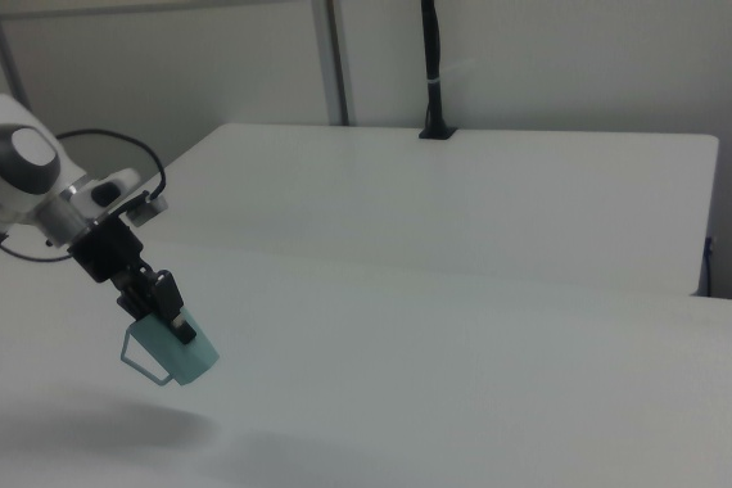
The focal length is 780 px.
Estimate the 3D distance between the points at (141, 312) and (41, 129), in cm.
25.4
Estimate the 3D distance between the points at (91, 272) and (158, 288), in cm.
8.7
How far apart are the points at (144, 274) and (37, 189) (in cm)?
16.7
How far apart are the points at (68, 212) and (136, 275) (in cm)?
10.7
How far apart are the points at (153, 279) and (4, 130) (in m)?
0.229
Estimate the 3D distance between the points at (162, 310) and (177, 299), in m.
0.023
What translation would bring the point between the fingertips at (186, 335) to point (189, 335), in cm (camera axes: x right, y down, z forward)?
0.5, 0.0, -1.0
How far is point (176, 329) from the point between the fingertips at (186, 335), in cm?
2.3
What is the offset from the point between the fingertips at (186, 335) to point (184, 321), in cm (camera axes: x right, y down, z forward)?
0.0, -1.9, -1.8
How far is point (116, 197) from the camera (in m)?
0.908
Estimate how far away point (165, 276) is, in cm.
93.5
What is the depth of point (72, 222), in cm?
90.7
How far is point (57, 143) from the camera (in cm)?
91.5
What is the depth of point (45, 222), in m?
0.910
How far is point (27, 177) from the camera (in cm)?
81.0
